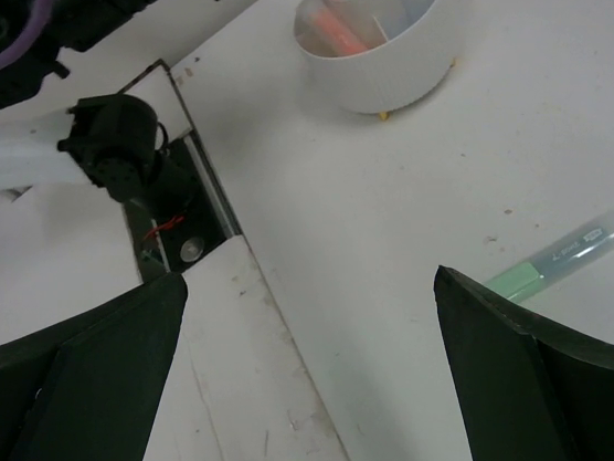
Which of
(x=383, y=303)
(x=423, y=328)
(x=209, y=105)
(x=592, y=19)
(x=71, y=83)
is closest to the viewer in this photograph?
(x=423, y=328)

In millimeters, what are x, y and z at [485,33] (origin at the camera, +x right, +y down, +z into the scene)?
(184, -202, 435)

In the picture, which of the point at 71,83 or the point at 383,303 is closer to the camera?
the point at 383,303

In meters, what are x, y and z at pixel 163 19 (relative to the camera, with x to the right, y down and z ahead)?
(-0.217, -0.320, 0.660)

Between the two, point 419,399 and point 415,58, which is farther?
point 415,58

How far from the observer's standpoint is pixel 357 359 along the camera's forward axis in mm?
344

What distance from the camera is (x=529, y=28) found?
0.41 meters

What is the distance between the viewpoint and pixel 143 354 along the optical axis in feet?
0.38

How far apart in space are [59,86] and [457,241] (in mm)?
631

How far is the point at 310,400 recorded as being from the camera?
34.5cm

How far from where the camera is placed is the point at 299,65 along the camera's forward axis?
1.791ft

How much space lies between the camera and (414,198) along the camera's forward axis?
0.39 m

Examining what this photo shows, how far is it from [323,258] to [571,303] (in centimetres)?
20.2

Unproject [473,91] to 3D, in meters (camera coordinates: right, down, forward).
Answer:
(0.160, -0.134, 0.410)

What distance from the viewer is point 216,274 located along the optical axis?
1.468ft

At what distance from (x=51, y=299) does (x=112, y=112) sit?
0.915ft

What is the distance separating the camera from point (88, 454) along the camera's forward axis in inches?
3.62

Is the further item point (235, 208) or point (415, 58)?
point (235, 208)

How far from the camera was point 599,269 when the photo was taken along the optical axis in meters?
0.29

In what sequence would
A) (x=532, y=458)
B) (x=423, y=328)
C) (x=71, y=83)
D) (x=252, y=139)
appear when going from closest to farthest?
(x=532, y=458) < (x=423, y=328) < (x=252, y=139) < (x=71, y=83)

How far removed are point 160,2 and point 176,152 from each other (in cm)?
24.7

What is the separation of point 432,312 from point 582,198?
143 mm

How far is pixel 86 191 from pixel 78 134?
24.9 cm
